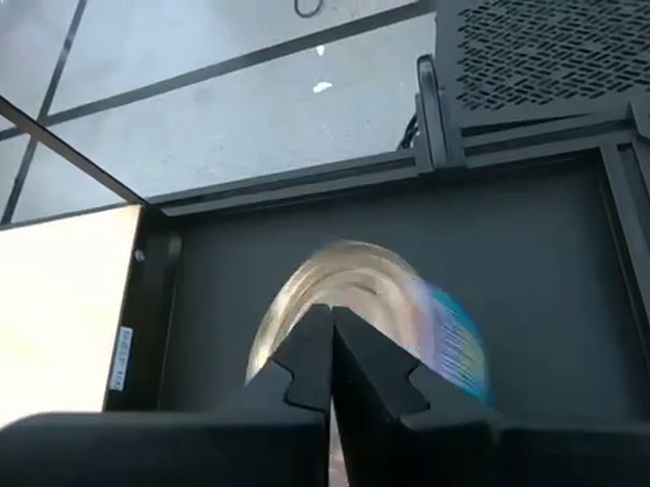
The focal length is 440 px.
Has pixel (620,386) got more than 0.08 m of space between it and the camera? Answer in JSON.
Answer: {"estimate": true}
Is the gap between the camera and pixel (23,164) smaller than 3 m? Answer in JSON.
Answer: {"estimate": true}
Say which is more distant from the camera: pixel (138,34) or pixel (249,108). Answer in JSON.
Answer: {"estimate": "pixel (138,34)"}
